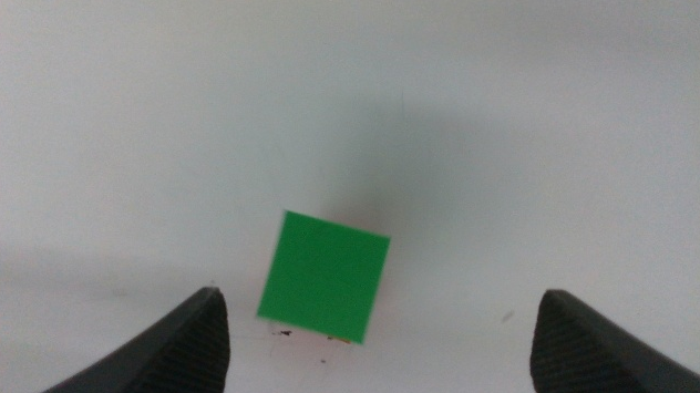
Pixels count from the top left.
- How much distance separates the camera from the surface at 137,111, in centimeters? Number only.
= 31.4
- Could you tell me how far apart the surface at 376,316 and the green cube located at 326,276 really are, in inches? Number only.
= 4.5
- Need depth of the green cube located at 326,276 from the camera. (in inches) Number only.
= 7.9
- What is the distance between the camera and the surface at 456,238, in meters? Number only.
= 0.318
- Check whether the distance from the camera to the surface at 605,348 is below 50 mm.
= No.
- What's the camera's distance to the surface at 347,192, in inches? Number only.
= 12.5
